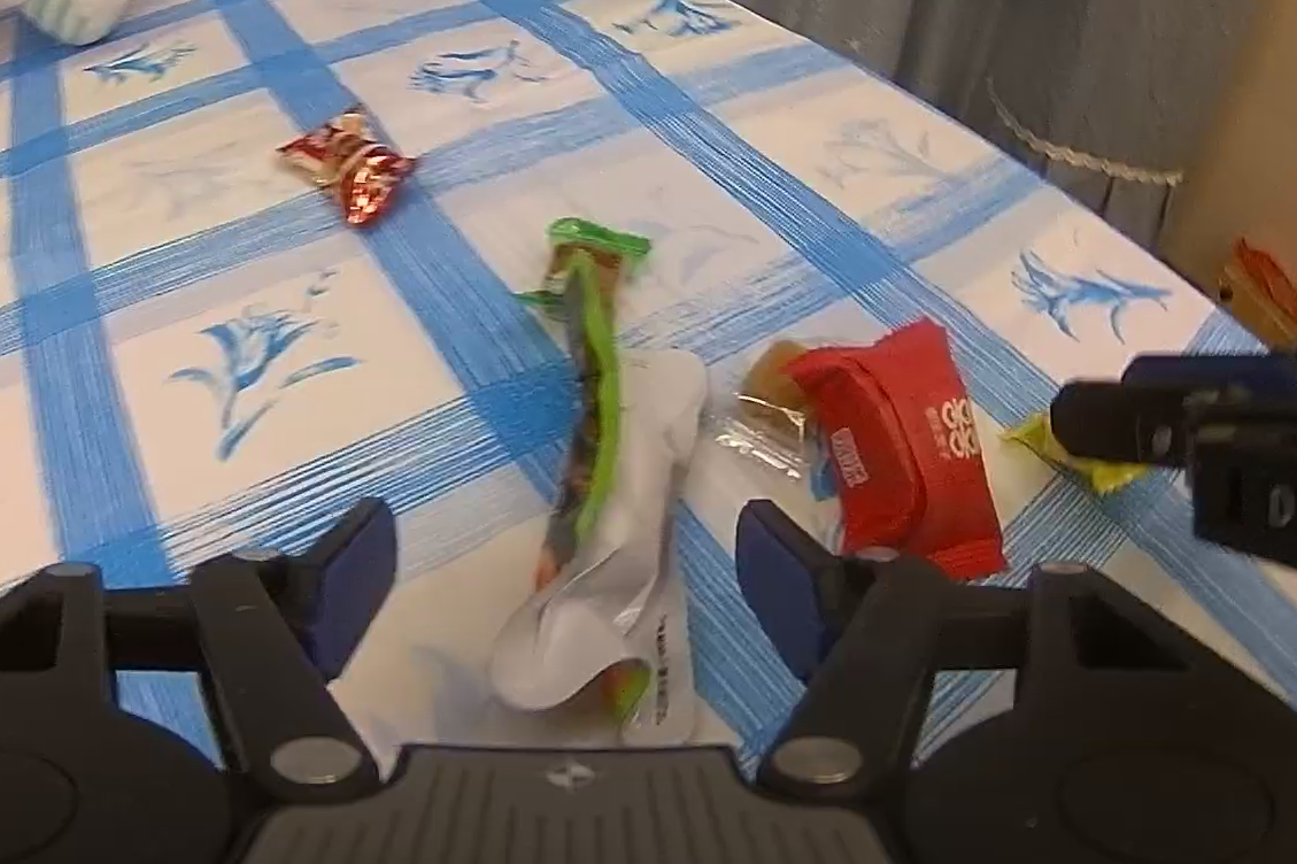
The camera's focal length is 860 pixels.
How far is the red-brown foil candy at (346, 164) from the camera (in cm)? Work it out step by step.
Physical span ≈ 2.5 cm
Edges: (323, 190), (372, 137)
Span in pixels = √((372 − 323)² + (190 − 137)²) = 72 px
Depth = focal length × physical span ÷ span in pixels = 860 × 2.5 ÷ 72 = 29.9 cm
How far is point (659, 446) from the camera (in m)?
0.186
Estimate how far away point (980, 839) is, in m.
0.047
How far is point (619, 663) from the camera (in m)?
0.143
